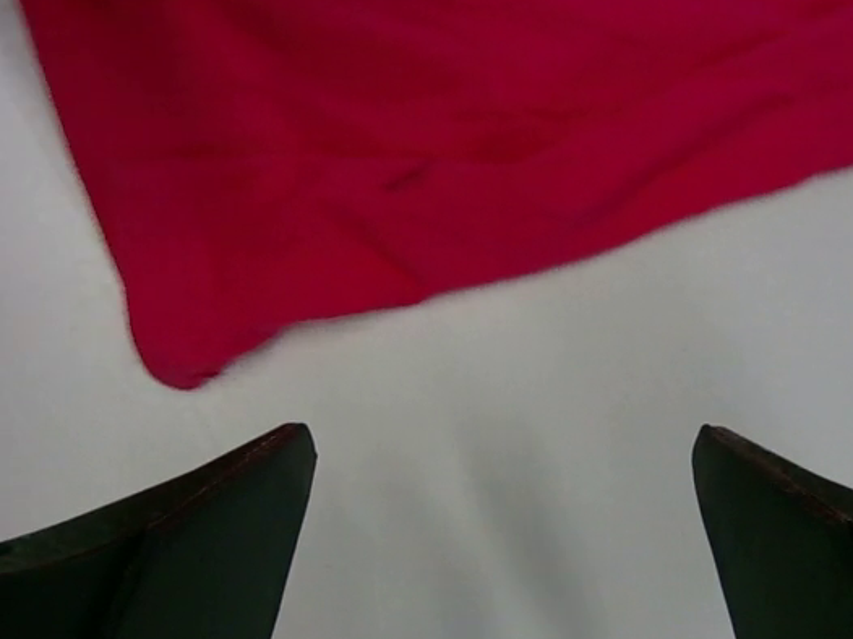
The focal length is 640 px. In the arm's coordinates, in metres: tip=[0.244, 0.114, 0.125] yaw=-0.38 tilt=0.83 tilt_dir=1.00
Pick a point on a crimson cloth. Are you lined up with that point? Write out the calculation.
Crimson cloth: at (305, 140)
Spot straight below the gripper: (444, 387)
Gap right in the image ≈ -0.055 m
Gap up in the image ≈ 0.100 m
Image right, in the arm's axes = (cos(yaw), sin(yaw)) = (cos(-0.38), sin(-0.38)) = (0.929, -0.371)
Image up, in the arm's axes = (-sin(yaw), cos(yaw)) = (0.371, 0.929)
Move = gap right * image right + gap up * image up = -0.055 * (0.929, -0.371) + 0.100 * (0.371, 0.929) = (-0.014, 0.113) m
Goal = tip + move = (0.244, 0.114) + (-0.014, 0.113) = (0.230, 0.227) m
Length of the move = sqrt((-0.014)^2 + 0.113^2) = 0.114 m
Lined up (within 0.02 m)? 0.114 >= 0.02, so no
